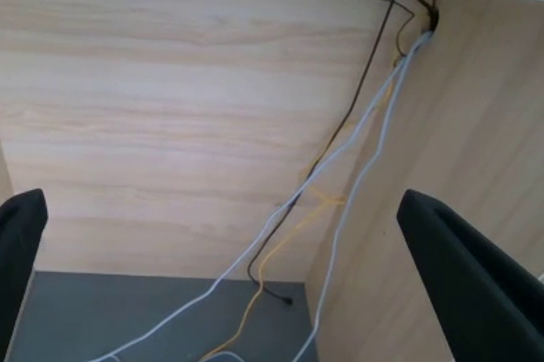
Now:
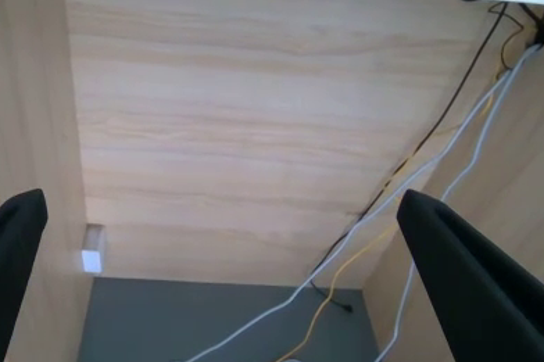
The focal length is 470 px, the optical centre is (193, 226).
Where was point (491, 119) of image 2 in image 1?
[397, 107]
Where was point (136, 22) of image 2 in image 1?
[35, 14]
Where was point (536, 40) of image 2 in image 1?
[429, 28]
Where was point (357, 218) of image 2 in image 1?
[285, 209]
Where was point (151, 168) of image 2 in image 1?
[74, 160]
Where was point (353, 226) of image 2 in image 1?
[279, 217]
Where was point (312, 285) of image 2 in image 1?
[250, 277]
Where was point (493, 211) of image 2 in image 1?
[398, 198]
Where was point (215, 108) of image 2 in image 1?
[127, 99]
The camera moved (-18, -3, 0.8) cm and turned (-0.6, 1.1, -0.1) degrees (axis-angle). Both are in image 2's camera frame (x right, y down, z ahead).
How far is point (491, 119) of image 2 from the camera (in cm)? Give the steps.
Match in image 1: (397, 107)
Lens distortion: small
Corrected for the turn = (397, 107) rotated by (0.6, -1.1, 0.1) degrees = (387, 103)
Disparity in x = 387 − 491 = -104 px
Pixels from centre = 387 − 193 = 194 px
Depth = (focal length × move right − pixels from centre × move ahead) / disparity = (470 × (-18) − 194 × 0.8) / (-104) = (-8460 − 155.2) / (-104) = -8615.2 / (-104) = 82.8 cm
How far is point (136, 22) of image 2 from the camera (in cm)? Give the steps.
Match in image 1: (35, 14)
Lens distortion: small
Corrected for the turn = (35, 14) rotated by (0.6, -1.1, 0.1) degrees = (24, 6)
Disparity in x = 24 − 136 = -112 px
Pixels from centre = 24 − 193 = -169 px
Depth = (focal length × move right − pixels from centre × move ahead) / disparity = (470 × (-18) − (-169) × 0.8) / (-112) = (-8460 − (-135.2)) / (-112) = -8324.8 / (-112) = 74.3 cm
